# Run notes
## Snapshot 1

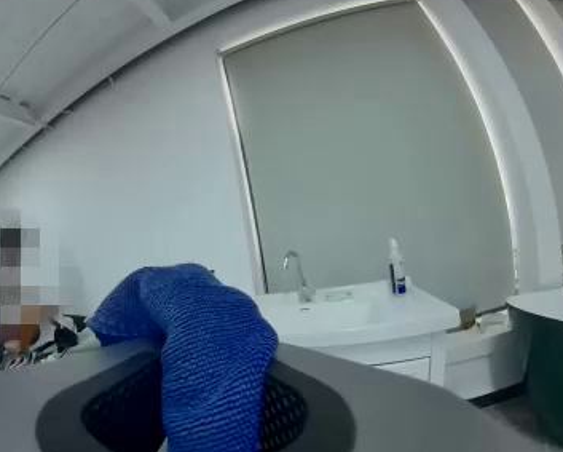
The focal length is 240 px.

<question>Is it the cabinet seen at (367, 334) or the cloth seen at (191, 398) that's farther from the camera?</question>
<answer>the cabinet</answer>
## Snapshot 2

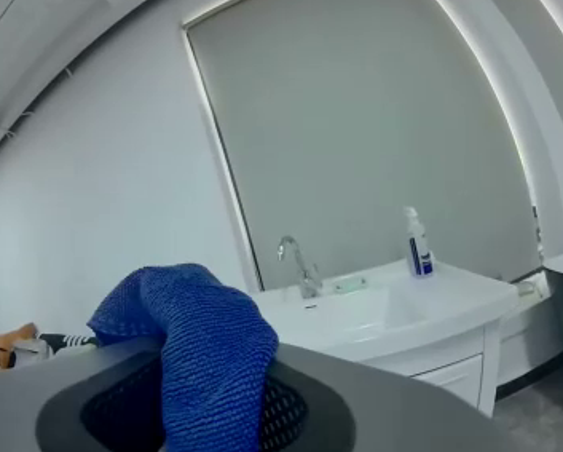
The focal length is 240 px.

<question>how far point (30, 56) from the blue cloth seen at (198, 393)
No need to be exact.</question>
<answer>2.5m</answer>
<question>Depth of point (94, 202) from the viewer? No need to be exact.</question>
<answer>1.2m</answer>
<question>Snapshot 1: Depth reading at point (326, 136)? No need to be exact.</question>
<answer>1.4m</answer>
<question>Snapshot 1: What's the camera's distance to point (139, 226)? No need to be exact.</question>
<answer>1.5m</answer>
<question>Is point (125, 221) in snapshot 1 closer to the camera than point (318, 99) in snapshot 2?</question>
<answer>nope</answer>
